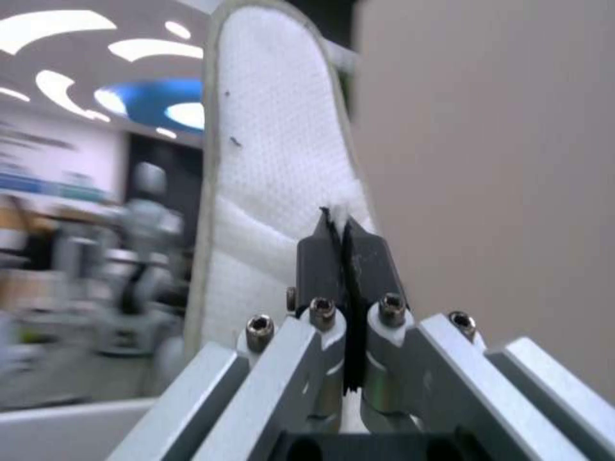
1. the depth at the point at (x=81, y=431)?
60.3 cm
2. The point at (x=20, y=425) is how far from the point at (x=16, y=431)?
0.8 cm
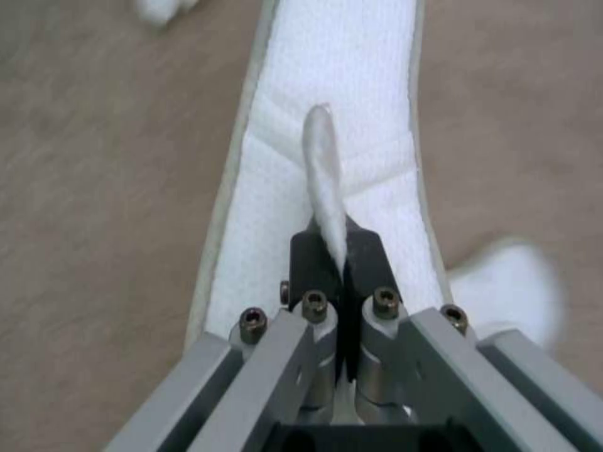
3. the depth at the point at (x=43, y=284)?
18.4 cm
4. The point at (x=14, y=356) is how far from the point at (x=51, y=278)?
3.6 cm
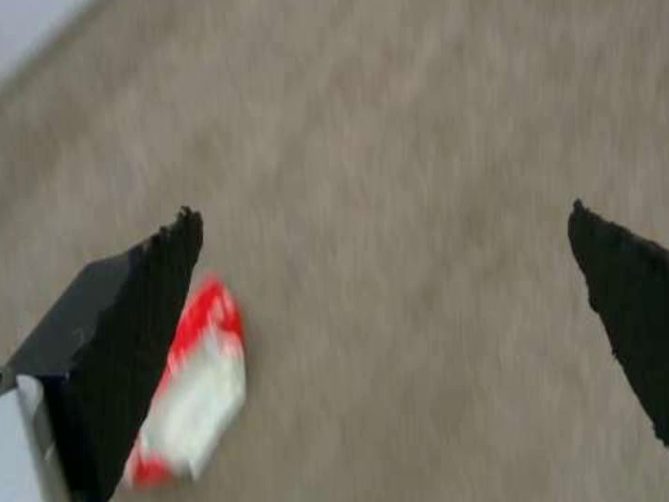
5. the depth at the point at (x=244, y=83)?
60.3 cm
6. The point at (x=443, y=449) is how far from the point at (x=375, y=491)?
6.8 cm
